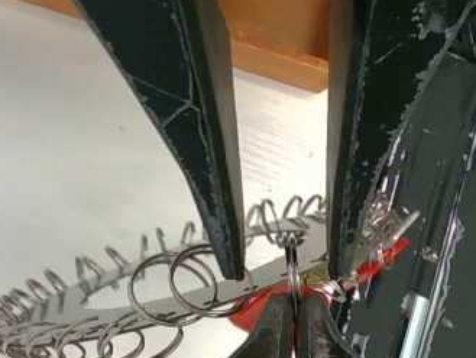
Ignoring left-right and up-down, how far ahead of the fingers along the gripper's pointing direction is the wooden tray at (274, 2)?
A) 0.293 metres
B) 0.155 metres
A) 0.293 metres
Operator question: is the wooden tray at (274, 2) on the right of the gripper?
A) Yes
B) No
B) No
